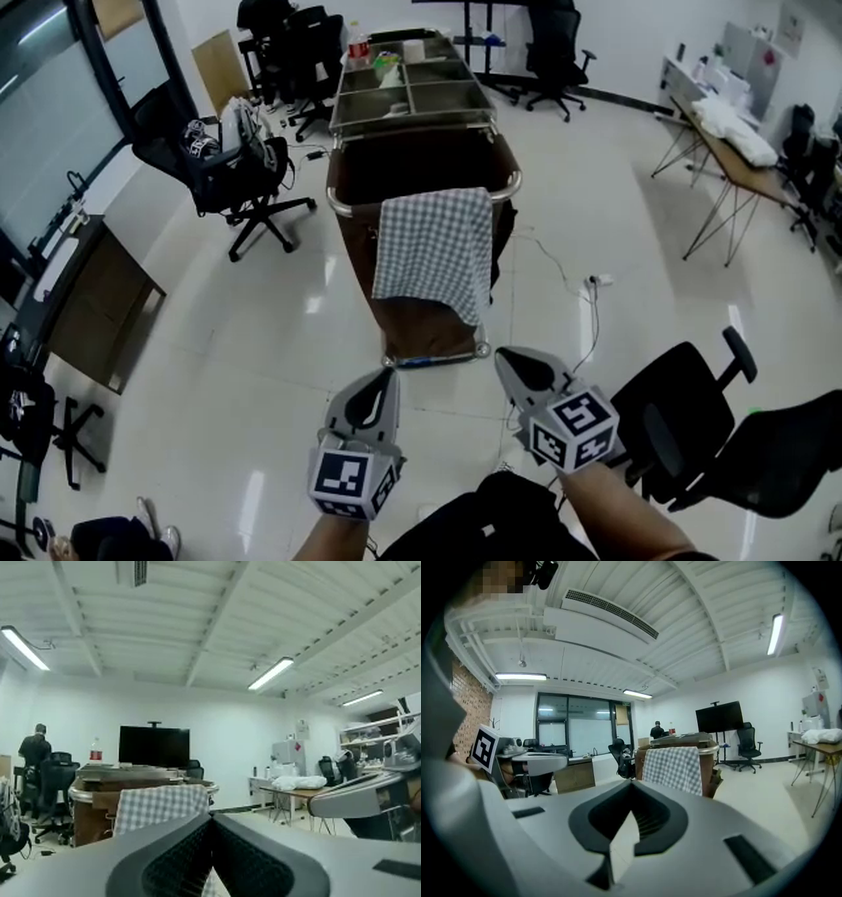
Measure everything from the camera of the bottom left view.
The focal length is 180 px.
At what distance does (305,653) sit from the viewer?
286.8 cm

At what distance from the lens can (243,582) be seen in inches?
57.99

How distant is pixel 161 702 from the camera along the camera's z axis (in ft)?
12.266

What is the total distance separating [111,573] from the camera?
1.156 m

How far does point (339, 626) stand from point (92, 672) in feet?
14.987

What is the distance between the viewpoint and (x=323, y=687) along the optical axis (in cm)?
419.5

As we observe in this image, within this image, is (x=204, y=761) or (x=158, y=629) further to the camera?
(x=204, y=761)

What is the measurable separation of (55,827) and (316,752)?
18.808 ft

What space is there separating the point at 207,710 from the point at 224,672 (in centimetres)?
91.5

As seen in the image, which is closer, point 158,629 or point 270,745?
point 158,629

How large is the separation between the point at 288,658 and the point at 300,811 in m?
3.000

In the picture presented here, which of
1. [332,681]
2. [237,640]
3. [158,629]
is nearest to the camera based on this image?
[158,629]

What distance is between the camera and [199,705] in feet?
12.978

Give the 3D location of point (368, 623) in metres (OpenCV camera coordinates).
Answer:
(2.356, -1.559, 1.967)

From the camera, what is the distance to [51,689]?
3.036m

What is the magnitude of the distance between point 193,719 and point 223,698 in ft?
2.863

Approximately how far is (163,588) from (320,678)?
389.7 centimetres

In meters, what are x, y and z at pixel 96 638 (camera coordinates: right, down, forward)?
(-1.824, -1.434, 2.457)

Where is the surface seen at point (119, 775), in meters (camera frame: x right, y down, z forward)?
(-0.362, 0.186, 0.681)

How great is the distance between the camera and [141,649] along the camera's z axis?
2911mm

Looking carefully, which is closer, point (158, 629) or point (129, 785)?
point (129, 785)

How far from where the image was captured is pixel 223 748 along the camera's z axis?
154.51 inches

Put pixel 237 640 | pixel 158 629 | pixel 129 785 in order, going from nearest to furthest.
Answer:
pixel 129 785 < pixel 158 629 < pixel 237 640
